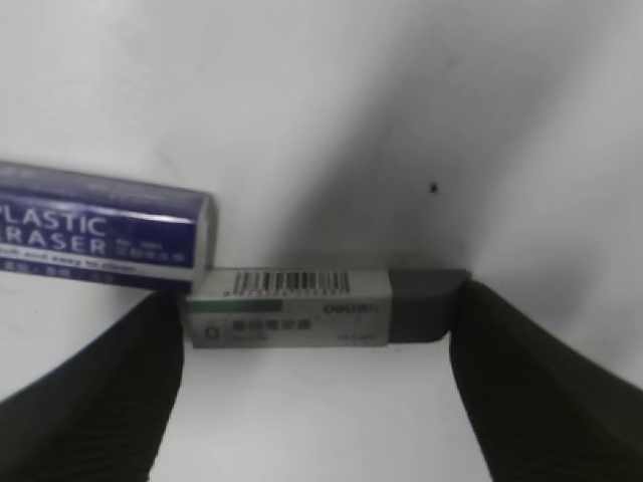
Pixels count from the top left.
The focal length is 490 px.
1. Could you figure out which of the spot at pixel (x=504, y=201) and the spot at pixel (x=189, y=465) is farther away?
the spot at pixel (x=189, y=465)
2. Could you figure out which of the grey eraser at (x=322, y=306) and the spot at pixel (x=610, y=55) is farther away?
the grey eraser at (x=322, y=306)
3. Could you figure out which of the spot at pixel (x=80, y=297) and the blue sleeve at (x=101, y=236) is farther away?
the spot at pixel (x=80, y=297)
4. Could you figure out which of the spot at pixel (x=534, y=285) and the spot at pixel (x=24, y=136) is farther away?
the spot at pixel (x=534, y=285)
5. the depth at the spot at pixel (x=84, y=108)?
3.7 in
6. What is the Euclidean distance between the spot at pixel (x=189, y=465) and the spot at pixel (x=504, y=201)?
5.1 in
